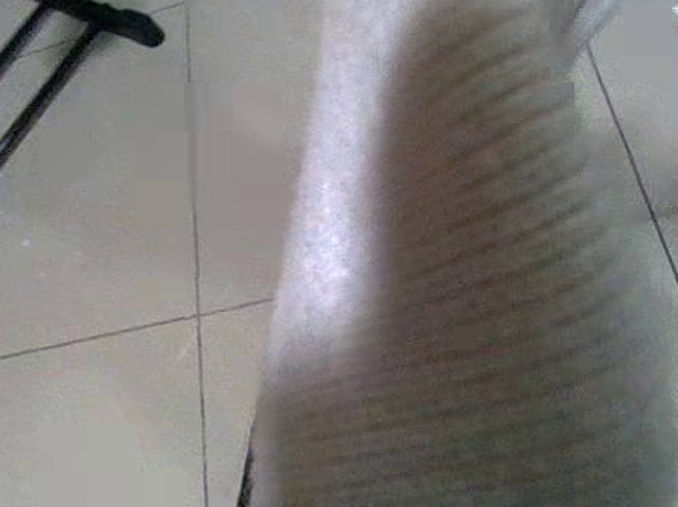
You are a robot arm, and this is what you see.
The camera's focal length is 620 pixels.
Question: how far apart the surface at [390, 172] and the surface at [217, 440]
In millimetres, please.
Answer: Around 688 millimetres.

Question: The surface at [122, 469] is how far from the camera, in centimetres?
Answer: Around 72.7 centimetres.

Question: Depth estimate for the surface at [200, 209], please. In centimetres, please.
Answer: Around 82.8 centimetres.

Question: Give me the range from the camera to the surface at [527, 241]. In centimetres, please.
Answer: Around 6.3 centimetres.

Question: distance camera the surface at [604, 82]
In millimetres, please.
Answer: Around 762 millimetres.

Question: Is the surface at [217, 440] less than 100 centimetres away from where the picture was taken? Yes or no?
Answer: Yes.

